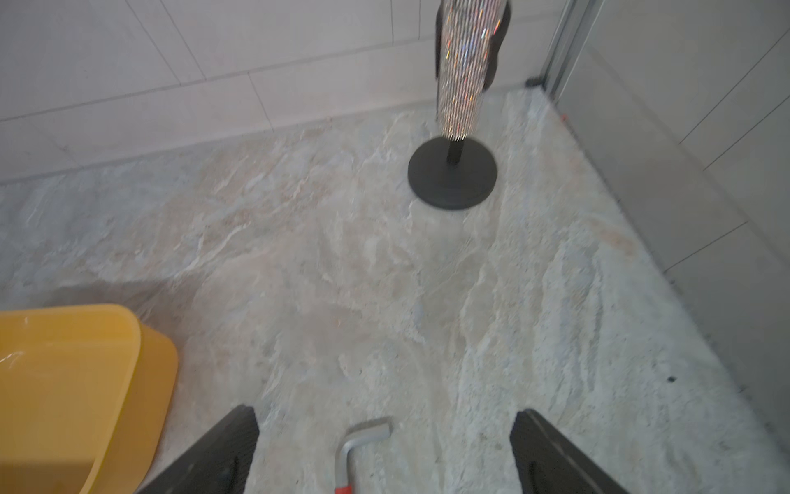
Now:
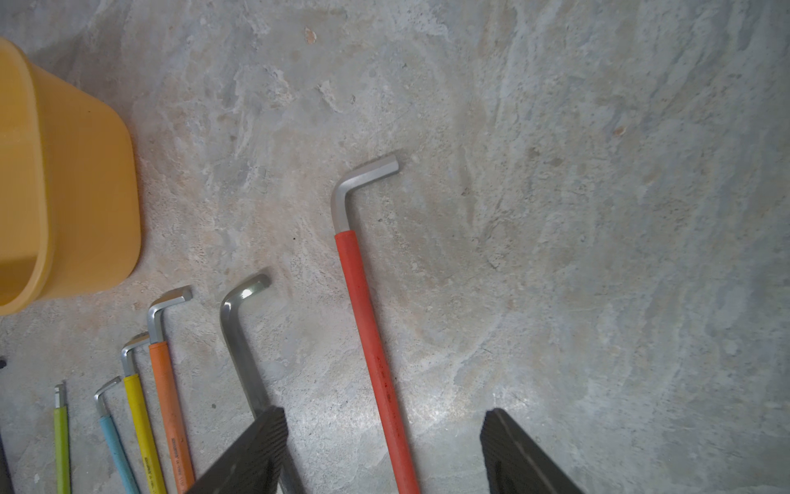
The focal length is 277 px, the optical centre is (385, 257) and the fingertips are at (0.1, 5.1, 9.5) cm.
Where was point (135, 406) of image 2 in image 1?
out of view
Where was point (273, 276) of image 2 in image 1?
out of view
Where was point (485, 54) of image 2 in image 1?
[448, 360]
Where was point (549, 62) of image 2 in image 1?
[487, 374]
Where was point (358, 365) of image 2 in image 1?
out of view
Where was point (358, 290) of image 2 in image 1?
out of view
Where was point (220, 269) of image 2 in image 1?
out of view
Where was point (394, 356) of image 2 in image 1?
out of view
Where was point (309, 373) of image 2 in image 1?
out of view
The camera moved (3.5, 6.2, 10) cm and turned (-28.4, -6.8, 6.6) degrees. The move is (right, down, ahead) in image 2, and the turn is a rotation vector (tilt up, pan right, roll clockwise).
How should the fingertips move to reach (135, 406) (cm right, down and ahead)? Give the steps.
Same point in image 1: out of view, so can't triangulate
Estimated depth ≈ 22.5 cm
Right of the camera ≈ -20.3 cm
Down from the camera ≈ 11.2 cm
Offset = (right, down, depth) - fingertips = (-20.3, 11.2, 22.5) - (0.1, 5.1, 9.5) = (-20.4, 6.1, 13.0) cm
Would the fingertips close on that exact spot? no
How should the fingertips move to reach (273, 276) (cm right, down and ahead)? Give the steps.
Same point in image 1: out of view, so can't triangulate
Estimated depth ≈ 20.3 cm
Right of the camera = (x - centre x) × depth / focal length = (273 - 385) × 20.3 / 277 = -8.2 cm
Down from the camera = (y - centre y) × depth / focal length = (276 - 257) × 20.3 / 277 = 1.4 cm
Offset = (right, down, depth) - fingertips = (-8.2, 1.4, 20.3) - (0.1, 5.1, 9.5) = (-8.3, -3.7, 10.8) cm
Would the fingertips close on that exact spot? no
